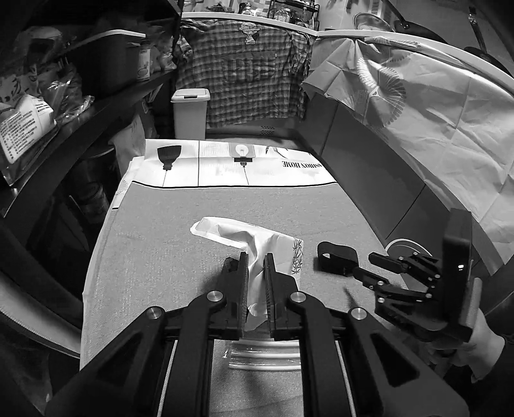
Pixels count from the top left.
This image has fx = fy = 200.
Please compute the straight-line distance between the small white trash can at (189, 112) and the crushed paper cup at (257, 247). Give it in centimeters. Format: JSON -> {"estimate_cm": 94.1}
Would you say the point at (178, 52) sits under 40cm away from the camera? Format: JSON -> {"estimate": false}
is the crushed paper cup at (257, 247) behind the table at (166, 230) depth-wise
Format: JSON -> {"estimate": false}
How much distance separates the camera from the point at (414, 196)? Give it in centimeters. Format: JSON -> {"estimate_cm": 49.3}
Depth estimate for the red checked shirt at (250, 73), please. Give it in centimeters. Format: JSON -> {"estimate_cm": 95.2}
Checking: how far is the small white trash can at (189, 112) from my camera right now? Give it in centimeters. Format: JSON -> {"estimate_cm": 84.9}
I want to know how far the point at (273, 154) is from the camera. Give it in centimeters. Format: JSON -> {"estimate_cm": 45.2}
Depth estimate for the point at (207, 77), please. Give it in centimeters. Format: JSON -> {"estimate_cm": 91.6}
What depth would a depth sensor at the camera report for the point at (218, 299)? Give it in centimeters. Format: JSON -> {"estimate_cm": 7.6}
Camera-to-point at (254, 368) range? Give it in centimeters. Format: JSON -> {"estimate_cm": 15.7}
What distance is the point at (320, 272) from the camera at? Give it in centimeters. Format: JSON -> {"estimate_cm": 26.0}
